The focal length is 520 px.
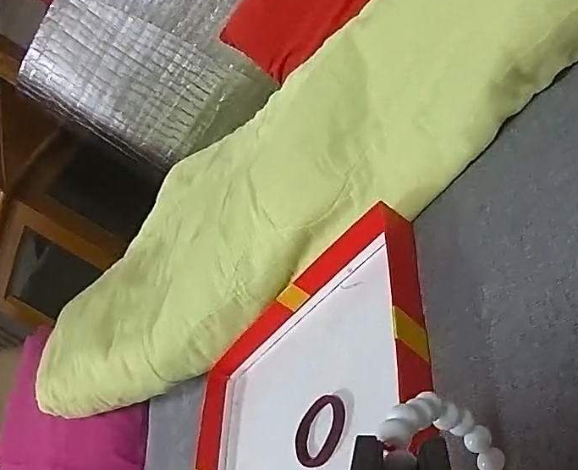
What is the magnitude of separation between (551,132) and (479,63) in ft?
0.234

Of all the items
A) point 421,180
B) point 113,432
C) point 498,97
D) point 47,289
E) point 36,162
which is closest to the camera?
point 498,97

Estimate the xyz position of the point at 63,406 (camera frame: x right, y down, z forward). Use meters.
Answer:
(-0.324, 0.220, 0.649)

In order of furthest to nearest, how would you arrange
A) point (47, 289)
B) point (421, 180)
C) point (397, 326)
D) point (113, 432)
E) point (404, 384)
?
point (47, 289), point (113, 432), point (421, 180), point (397, 326), point (404, 384)

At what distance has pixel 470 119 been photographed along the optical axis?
348mm

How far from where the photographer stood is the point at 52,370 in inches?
25.98

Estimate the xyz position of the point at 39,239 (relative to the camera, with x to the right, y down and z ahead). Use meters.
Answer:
(-0.561, -0.009, 1.070)

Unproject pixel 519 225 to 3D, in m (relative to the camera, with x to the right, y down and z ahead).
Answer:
(0.133, -0.008, 0.283)

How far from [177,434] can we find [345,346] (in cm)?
32.6

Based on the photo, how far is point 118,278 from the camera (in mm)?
714

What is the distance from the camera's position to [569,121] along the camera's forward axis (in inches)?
11.51

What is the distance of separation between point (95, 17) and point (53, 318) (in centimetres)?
74.6

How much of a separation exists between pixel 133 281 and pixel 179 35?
54.2cm

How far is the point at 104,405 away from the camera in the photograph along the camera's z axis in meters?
0.627

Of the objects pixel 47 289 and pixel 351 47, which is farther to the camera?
pixel 47 289

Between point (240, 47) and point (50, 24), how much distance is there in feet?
1.384

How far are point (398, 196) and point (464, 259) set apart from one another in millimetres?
99

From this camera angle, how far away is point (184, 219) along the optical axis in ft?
2.319

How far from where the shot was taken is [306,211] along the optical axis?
451mm

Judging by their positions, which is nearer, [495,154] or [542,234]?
[542,234]

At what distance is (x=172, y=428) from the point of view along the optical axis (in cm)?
61.7

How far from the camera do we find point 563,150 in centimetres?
28.4

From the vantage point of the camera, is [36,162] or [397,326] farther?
[36,162]
